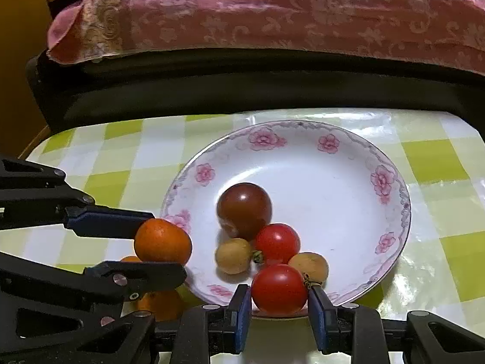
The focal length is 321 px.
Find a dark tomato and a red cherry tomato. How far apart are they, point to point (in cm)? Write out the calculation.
Dark tomato: at (244, 210), depth ~ 21.6 cm
Red cherry tomato: at (279, 289), depth ~ 14.5 cm
Offset in the image plane ~ 4.5 cm
Depth offset = 21.6 - 14.5 = 7.1 cm
Distance = sqrt(offset in the image plane**2 + depth offset**2) = sqrt(4.5**2 + 7.1**2) = 8.4 cm
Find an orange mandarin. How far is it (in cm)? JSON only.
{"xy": [162, 242], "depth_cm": 16.9}
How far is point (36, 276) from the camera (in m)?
0.10
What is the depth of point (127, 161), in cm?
31.5
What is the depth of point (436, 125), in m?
0.30
